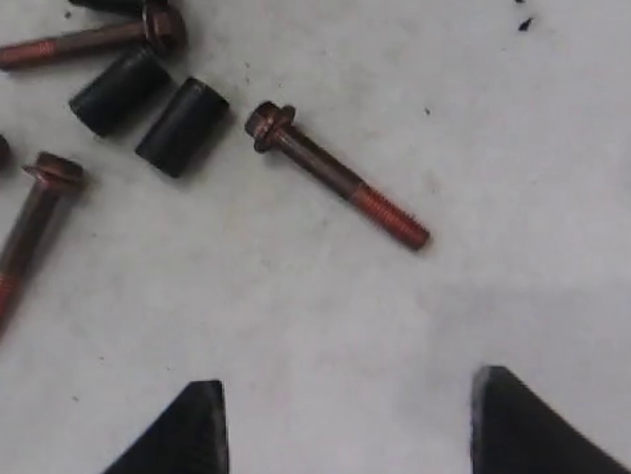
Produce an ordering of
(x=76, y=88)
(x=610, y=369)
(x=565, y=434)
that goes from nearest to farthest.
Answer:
(x=565, y=434) < (x=610, y=369) < (x=76, y=88)

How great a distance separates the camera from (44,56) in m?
0.244

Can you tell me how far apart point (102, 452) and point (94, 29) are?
0.483ft

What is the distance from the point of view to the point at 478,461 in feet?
0.375

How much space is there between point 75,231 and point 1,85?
6.4 centimetres

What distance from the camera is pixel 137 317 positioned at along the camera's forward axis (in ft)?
0.754

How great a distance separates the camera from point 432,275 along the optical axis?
0.709ft

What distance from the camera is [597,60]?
0.218m

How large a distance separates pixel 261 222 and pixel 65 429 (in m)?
0.096

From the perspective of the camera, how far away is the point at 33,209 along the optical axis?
23.3 cm

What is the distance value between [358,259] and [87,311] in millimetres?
96

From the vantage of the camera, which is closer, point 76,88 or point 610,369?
point 610,369

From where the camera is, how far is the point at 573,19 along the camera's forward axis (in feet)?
0.726

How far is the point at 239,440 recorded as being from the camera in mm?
218

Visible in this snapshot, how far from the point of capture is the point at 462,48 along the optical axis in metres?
0.226

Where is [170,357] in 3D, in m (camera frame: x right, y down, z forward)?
(-0.049, 0.041, 0.226)

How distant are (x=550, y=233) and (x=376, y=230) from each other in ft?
0.187

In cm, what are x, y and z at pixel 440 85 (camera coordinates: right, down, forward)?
(4.3, -5.3, 22.5)

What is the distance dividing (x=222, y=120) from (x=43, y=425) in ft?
0.399

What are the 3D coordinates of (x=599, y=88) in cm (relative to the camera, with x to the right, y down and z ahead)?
(9.5, -5.0, 21.6)

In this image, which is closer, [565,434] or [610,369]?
[565,434]

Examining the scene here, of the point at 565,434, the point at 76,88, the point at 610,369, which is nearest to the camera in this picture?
the point at 565,434

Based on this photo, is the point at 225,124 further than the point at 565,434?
Yes
